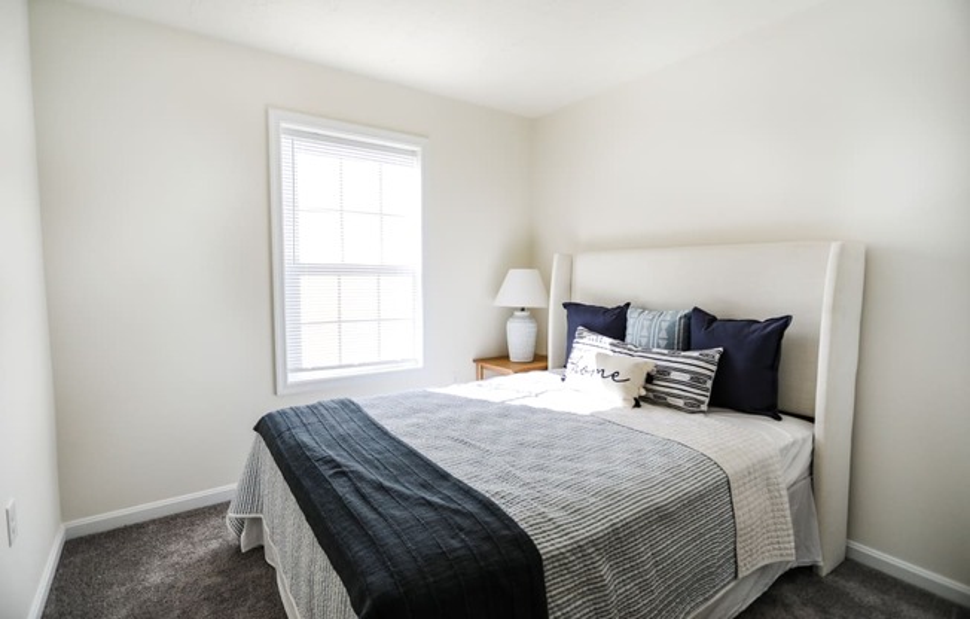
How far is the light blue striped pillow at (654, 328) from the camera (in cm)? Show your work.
Endpoints: (626, 325), (688, 330)
True size ≈ 32.1 cm
Size in the image = √((688 − 626)² + (330 − 325)²) = 62 px
Focal length ≈ 470 px
Distance = focal length × true size ÷ size in the image = 470 × 32.1 ÷ 62 = 243.3 cm
